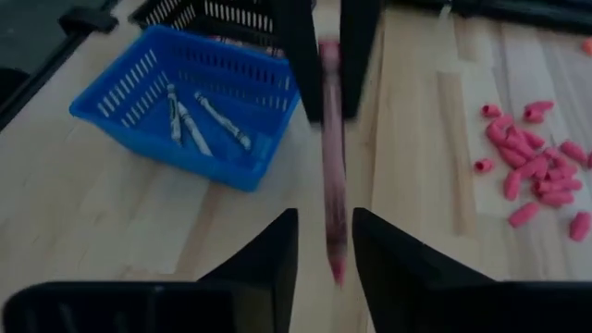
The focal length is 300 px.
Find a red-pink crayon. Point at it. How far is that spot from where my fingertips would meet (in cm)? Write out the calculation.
Where the fingertips would meet: at (328, 218), depth ≈ 10.9 cm
Red-pink crayon: at (524, 213), depth ≈ 25.7 cm
Ahead = object depth - fingertip depth = 25.7 - 10.9 = 14.8 cm
Right of the fingertips ≈ 18.4 cm
Down from the fingertips ≈ 2.1 cm
Distance = √(ahead² + right² + down²) = √(14.8² + 18.4² + 2.1²) = 23.7 cm
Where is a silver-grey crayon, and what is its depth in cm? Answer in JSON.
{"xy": [223, 120], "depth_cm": 27.8}
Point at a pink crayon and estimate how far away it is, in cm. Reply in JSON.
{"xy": [570, 148], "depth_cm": 29.9}
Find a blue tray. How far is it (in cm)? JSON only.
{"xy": [245, 82], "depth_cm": 28.3}
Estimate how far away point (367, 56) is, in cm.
10.2
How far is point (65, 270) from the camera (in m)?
0.211
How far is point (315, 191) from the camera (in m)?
0.259
